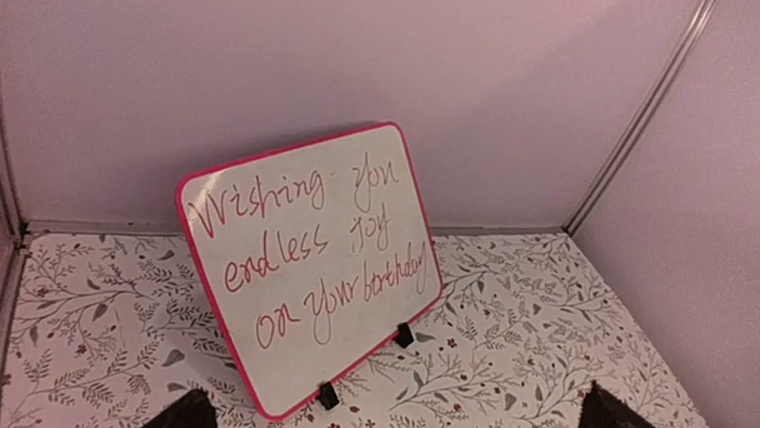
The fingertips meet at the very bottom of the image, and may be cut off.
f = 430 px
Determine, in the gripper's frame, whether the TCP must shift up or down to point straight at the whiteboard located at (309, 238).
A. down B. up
A. down
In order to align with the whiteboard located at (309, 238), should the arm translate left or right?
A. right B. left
B. left
